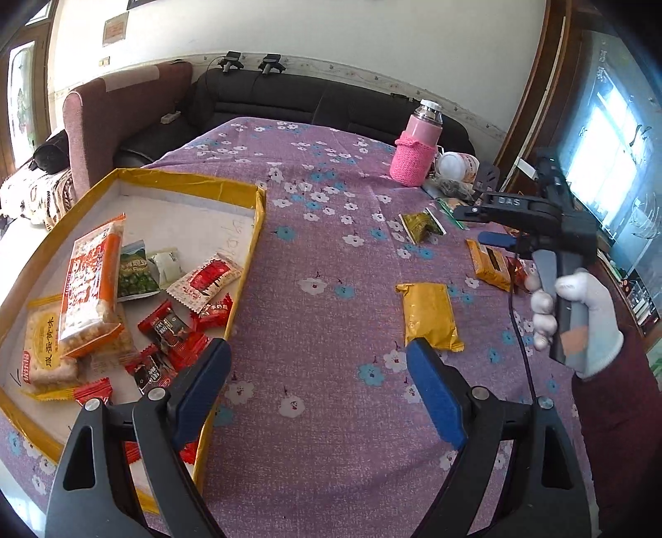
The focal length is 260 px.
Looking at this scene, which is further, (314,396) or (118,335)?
(314,396)

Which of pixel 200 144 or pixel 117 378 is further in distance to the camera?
pixel 200 144

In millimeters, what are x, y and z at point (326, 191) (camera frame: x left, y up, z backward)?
(-12, 122, -376)

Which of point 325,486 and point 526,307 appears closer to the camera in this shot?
point 325,486

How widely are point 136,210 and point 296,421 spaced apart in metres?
0.297

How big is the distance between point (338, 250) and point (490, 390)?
23.8 cm

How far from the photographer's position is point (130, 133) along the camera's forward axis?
37.05 inches

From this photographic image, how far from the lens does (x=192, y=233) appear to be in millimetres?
258

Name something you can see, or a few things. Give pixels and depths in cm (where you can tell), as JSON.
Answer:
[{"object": "green pea packet", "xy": [135, 275], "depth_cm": 17.5}, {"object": "shallow yellow-rimmed box", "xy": [253, 232]}, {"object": "long orange cracker pack", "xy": [93, 286]}, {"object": "purple flowered cloth", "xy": [331, 257], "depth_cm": 28.8}, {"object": "gold-wrapped snack", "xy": [430, 315], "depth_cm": 22.8}]

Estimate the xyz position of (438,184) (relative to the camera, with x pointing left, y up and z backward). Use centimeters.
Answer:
(-26.6, 19.2, -49.6)

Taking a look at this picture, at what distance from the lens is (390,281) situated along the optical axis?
0.281m

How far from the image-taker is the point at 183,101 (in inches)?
47.63

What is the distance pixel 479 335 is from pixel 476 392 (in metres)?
0.231

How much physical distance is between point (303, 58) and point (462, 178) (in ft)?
4.536

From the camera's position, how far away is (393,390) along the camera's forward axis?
0.191m

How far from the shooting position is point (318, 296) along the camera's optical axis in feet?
0.802

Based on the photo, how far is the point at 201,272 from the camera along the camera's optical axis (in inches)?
8.23

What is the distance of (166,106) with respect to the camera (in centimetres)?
112.3
